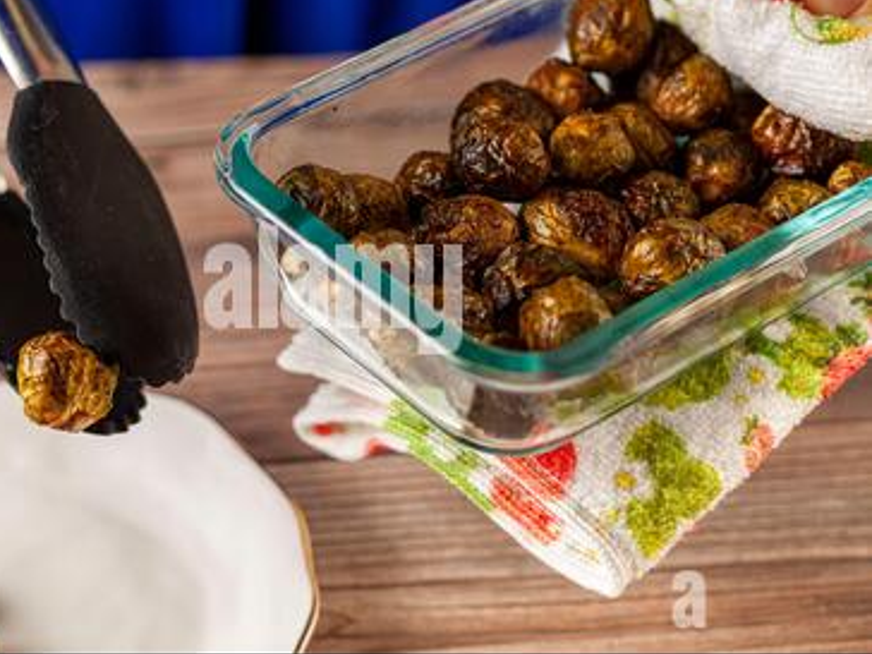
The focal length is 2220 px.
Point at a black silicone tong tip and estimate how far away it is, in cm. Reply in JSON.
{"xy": [104, 233], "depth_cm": 57.6}
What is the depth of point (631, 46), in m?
0.599
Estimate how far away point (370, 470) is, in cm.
62.8
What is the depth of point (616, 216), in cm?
55.8
